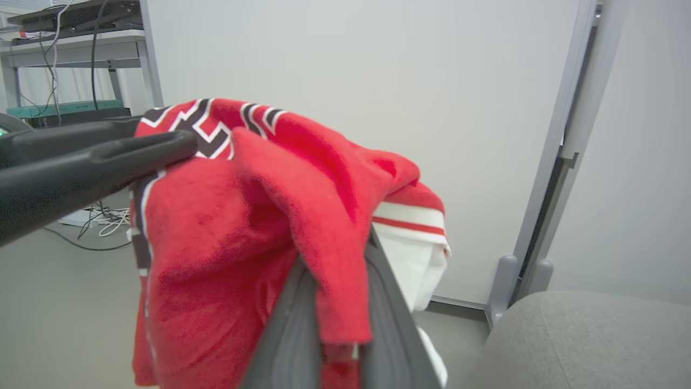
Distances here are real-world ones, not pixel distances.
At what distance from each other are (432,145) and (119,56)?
1087mm

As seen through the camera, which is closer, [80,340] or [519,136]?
[519,136]

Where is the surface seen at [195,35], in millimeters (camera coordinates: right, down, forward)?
(-368, -391, 643)

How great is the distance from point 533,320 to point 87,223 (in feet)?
5.532

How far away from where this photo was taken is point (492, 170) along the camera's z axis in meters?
0.578

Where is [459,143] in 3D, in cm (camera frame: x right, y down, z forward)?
(25.4, -10.8, 57.6)

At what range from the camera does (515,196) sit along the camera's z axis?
1.922 ft

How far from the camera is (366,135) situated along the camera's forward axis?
0.623 meters

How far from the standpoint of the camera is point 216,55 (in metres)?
0.647

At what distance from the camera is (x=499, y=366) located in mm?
369

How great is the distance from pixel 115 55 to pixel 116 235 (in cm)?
72.6

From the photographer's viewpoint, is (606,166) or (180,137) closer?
(180,137)

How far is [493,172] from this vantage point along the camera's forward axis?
1.899 ft

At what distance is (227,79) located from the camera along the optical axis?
66.2 cm

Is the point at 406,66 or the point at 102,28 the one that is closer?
the point at 406,66

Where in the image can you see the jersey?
(216, 227)

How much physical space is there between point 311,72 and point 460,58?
1.037ft

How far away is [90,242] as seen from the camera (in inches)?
41.81
